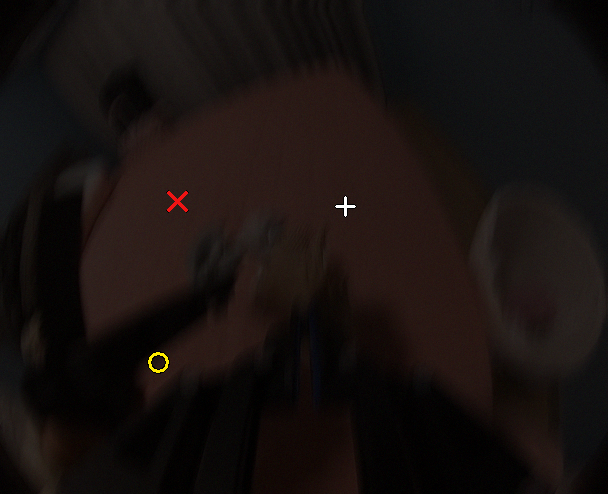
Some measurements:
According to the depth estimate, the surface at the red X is 20.2 inches from the camera.
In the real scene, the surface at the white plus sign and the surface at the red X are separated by 16.6 inches, point to point.
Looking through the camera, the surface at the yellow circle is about 11.1 inches away.
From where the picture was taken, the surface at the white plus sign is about 12.8 inches away.
